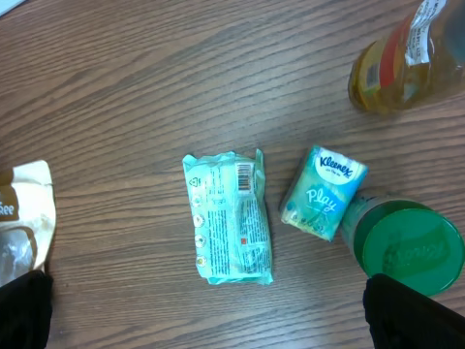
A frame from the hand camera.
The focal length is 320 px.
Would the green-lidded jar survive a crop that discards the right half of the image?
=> no
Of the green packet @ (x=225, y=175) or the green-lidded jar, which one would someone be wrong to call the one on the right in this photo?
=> the green packet
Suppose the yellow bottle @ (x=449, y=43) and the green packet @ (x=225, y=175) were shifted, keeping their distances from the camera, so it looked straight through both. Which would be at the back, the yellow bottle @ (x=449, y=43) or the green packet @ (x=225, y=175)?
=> the green packet
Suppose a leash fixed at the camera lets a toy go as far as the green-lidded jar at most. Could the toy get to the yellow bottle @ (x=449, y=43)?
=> yes
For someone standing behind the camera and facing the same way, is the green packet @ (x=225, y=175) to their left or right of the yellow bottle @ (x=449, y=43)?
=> left
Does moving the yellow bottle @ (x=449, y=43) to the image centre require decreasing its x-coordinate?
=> yes
